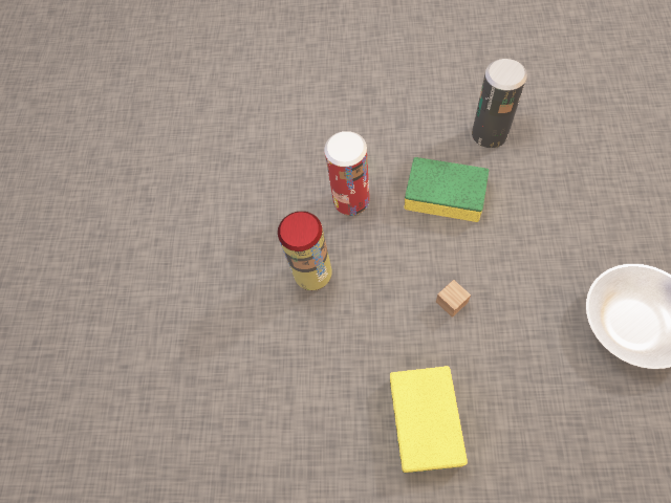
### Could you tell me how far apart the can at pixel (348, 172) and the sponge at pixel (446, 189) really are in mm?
Approximately 154 mm

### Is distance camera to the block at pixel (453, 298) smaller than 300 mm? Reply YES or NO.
NO

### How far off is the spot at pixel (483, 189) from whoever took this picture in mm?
Approximately 752 mm

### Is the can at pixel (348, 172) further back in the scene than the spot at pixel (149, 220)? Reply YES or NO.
NO

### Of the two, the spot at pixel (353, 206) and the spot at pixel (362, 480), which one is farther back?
The spot at pixel (353, 206)

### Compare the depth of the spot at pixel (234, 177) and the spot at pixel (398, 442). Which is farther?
The spot at pixel (234, 177)

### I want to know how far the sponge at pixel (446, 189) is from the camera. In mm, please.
Approximately 757 mm

